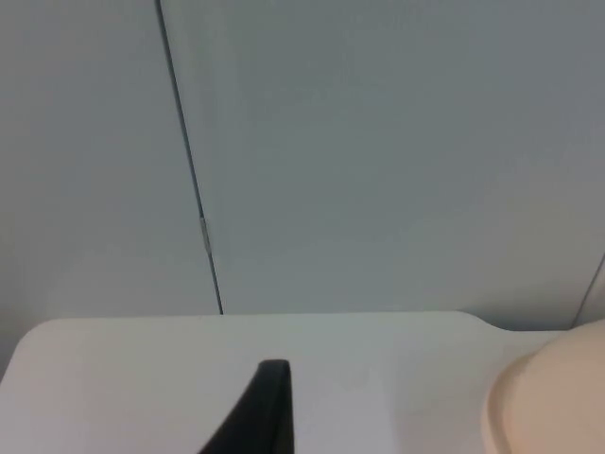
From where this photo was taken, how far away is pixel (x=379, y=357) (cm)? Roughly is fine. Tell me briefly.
It's roughly 60 cm from the lens.
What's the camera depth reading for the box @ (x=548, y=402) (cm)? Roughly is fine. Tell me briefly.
The box @ (x=548, y=402) sits about 36 cm away.
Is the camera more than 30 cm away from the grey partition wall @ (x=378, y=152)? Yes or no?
yes
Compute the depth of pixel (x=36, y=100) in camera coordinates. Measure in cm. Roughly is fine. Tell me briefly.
46 cm.
